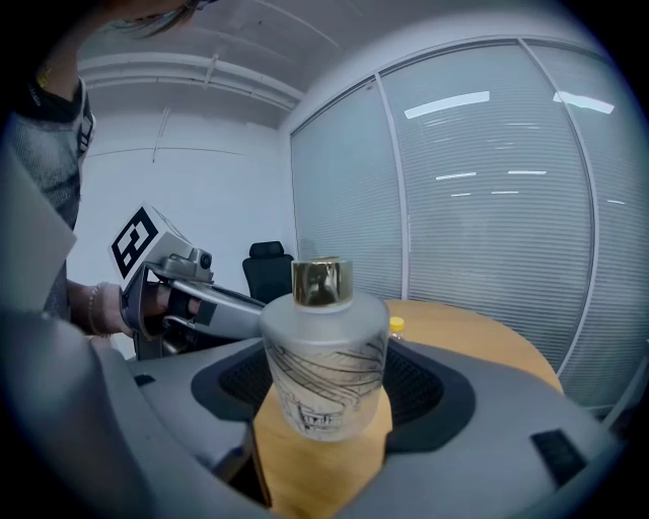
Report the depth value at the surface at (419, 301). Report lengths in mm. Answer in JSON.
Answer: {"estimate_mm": 790}
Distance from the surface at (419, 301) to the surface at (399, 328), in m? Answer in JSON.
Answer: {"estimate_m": 0.590}
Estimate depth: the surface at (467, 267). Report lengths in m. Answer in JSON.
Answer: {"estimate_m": 0.613}
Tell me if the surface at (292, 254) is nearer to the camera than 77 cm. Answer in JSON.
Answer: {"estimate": false}
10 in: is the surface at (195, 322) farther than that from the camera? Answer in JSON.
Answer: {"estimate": false}
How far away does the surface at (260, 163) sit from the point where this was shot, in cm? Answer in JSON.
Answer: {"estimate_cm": 139.5}
